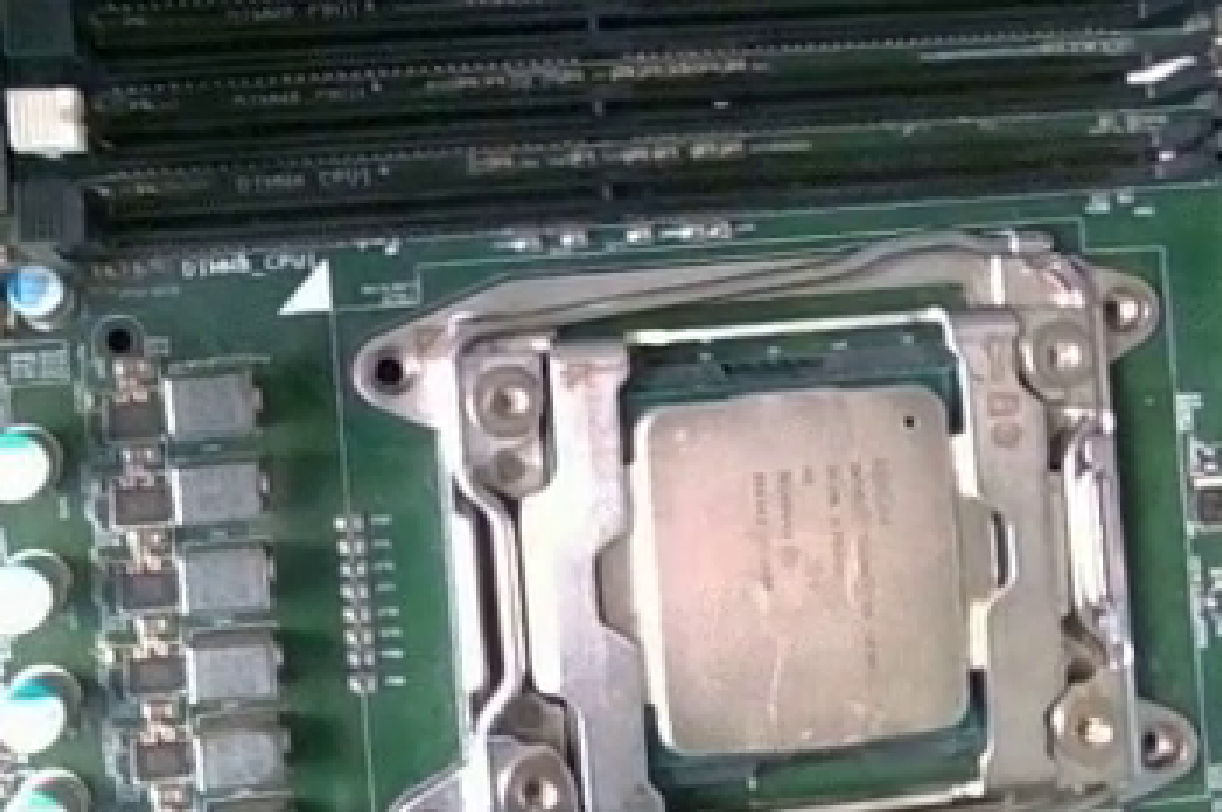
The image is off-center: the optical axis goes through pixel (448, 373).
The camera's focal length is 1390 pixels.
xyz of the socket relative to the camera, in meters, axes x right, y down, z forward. (0.004, 0.019, 0.164)
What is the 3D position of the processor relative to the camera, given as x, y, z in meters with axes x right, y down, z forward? (0.043, 0.022, 0.164)
